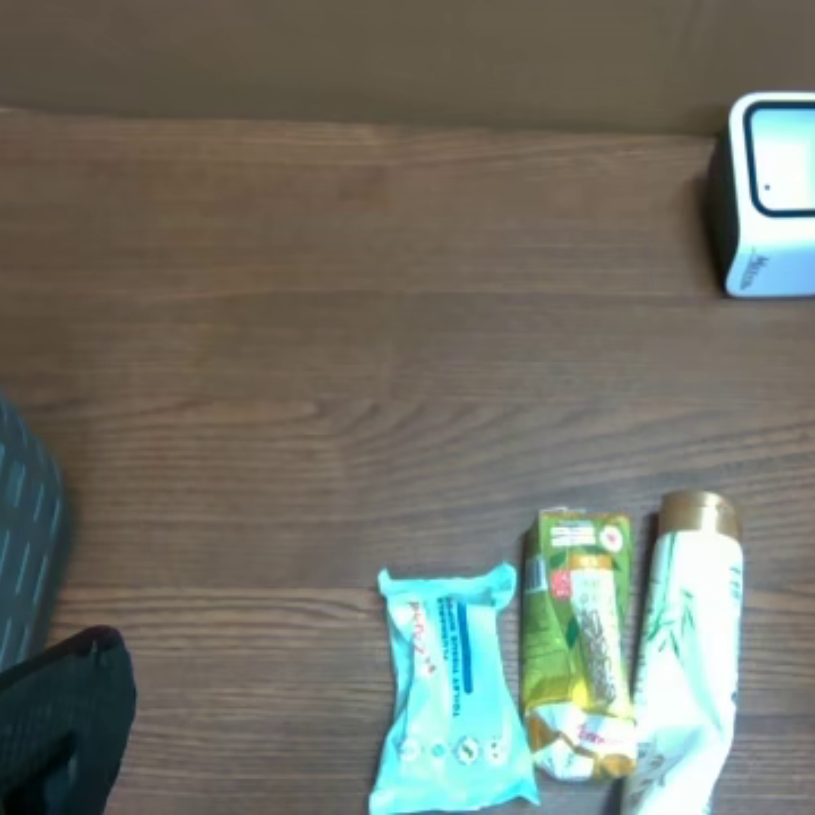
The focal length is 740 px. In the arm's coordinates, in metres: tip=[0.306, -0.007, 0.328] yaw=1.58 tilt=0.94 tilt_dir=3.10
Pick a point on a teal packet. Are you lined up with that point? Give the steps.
Teal packet: pixel (453, 768)
Going straight down, the gripper lands at: (453, 759)
Gap right in the image: about 0.000 m
Gap up in the image: about -0.004 m
Image right, in the arm's axes = (cos(yaw), sin(yaw)) = (cos(1.58), sin(1.58)) = (-0.009, 1.000)
Image up, in the arm's axes = (-sin(yaw), cos(yaw)) = (-1.000, -0.009)
Move = gap right * image right + gap up * image up = 0.000 * (-0.009, 1.000) + (-0.004) * (-1.000, -0.009) = (0.004, 0.000) m
Target = tip + move = (0.306, -0.007) + (0.004, 0.000) = (0.310, -0.007) m
Distance to move = sqrt(0.004^2 + 0.000^2) = 0.004 m
Lined up (within 0.02 m)? 0.004 < 0.02, so yes
